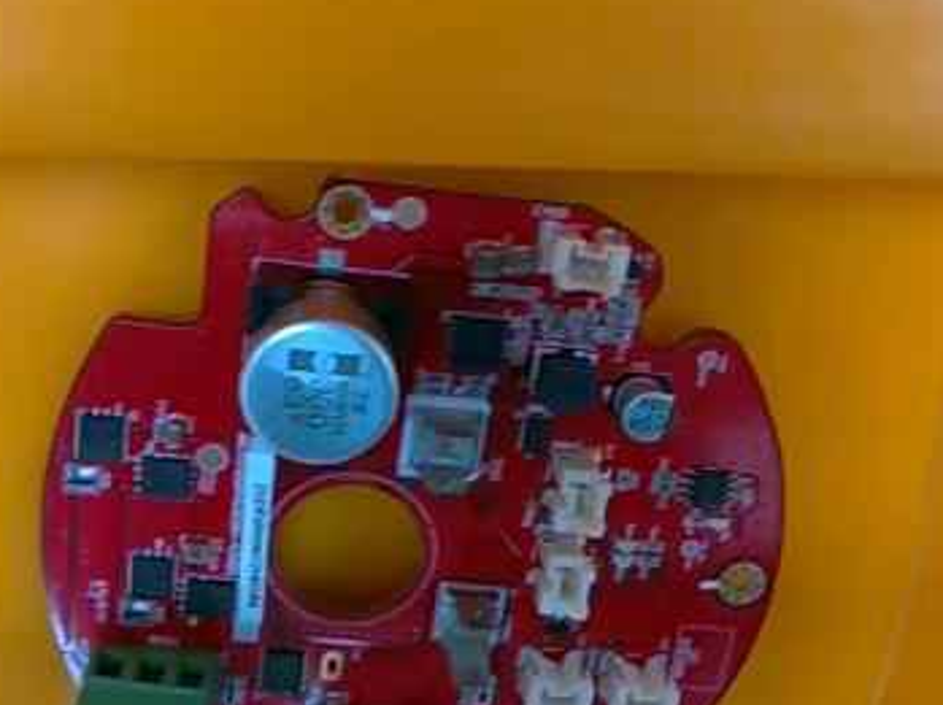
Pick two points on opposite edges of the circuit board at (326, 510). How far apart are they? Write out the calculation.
Physical span ≈ 9.1 cm
Edges: (44, 494), (780, 538)
Apparent span = √((780 - 44)² + (538 - 494)²) = 737 px
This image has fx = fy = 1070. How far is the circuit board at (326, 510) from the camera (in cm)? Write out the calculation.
Distance from the camera = focal length × physical span / apparent span = 1070 × 9.1 / 737 = 13.2 cm
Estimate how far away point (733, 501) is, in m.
0.131
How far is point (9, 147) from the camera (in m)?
0.054
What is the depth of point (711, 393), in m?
0.128
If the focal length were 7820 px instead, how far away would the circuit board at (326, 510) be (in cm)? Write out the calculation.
Distance from the camera = focal length × physical span / apparent span = 7820 × 9.1 / 737 = 96.6 cm
